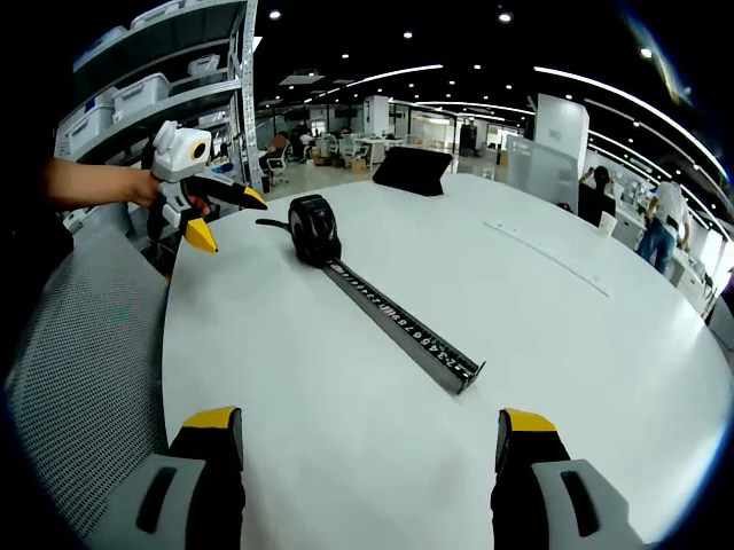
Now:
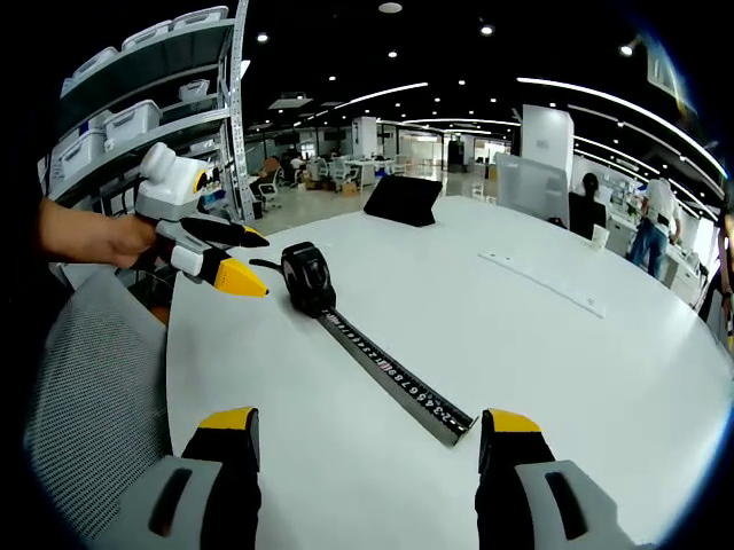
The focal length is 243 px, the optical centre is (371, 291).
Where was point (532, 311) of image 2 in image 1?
[538, 277]
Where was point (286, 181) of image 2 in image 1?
[294, 157]
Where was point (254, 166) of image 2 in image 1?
[263, 141]
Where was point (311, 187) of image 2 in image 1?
[320, 163]
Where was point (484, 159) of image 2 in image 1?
[496, 145]
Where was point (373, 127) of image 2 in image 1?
[385, 107]
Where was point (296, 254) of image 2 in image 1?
[304, 204]
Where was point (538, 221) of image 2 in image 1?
[547, 204]
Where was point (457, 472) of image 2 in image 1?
[461, 424]
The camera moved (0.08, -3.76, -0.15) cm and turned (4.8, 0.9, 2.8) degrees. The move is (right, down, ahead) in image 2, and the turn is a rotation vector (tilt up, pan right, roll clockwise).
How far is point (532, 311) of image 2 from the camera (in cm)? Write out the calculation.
Match in image 1: (538, 277)
Lens distortion: too large to triangulate
Depth ≈ 31.8 cm
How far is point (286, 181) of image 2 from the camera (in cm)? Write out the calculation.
Match in image 1: (294, 157)
Lens distortion: too large to triangulate
Depth ≈ 525.8 cm
